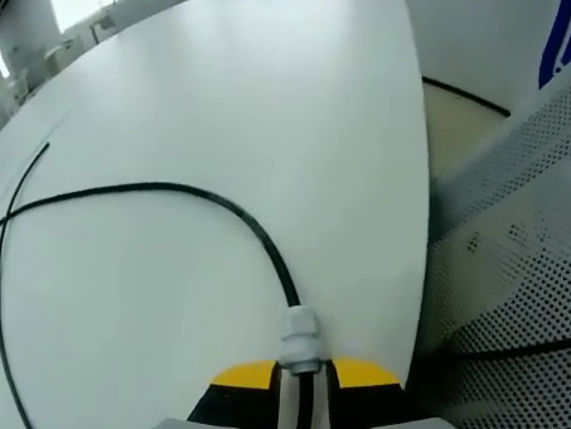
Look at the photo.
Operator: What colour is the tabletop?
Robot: White
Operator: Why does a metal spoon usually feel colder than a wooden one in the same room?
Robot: Metal conducts heat away from your hand faster than wood does.
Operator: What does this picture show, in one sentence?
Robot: A gripper with black and yellow fingers holds a pale fitting with a black cable running through it, above a white tabletop with a perforated grey surface to the right.
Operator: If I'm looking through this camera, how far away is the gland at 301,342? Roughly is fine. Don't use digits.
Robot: Eleven centimetres.
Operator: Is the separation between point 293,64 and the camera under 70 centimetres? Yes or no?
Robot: Yes.
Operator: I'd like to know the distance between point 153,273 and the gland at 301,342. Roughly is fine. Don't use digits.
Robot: Twelve centimetres.
